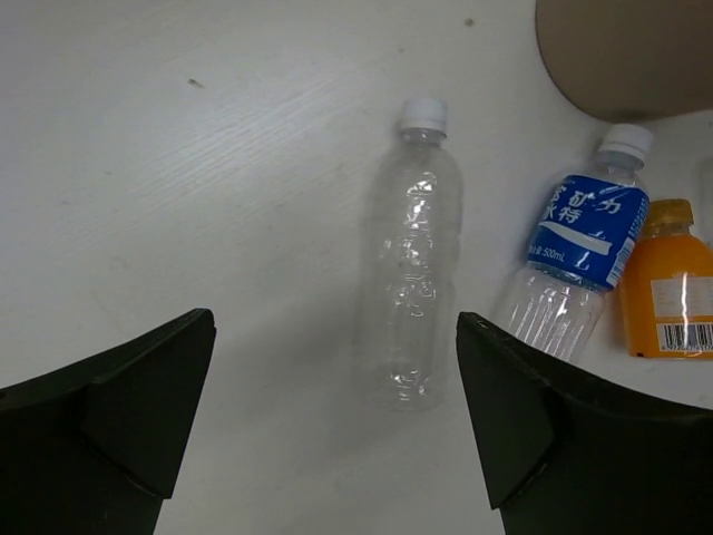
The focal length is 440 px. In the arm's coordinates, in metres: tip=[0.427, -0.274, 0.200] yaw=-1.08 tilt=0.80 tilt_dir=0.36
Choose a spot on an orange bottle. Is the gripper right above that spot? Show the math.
Orange bottle: at (666, 281)
Going straight down, the gripper lands at: (309, 272)
Offset right in the image ≈ 0.246 m
Offset up in the image ≈ -0.004 m
Image right, in the arm's axes = (cos(yaw), sin(yaw)) = (cos(-1.08), sin(-1.08)) = (0.471, -0.882)
Image up, in the arm's axes = (-sin(yaw), cos(yaw)) = (0.882, 0.471)
Move = offset right × image right + offset up × image up = 0.246 × (0.471, -0.882) + (-0.004) × (0.882, 0.471) = (0.112, -0.219) m
New position = tip + move = (0.427, -0.274) + (0.112, -0.219) = (0.539, -0.493) m
Length of the move = √(0.112² + (-0.219)²) = 0.246 m
Lined up (within 0.02 m)? 0.246 ≥ 0.02, so no
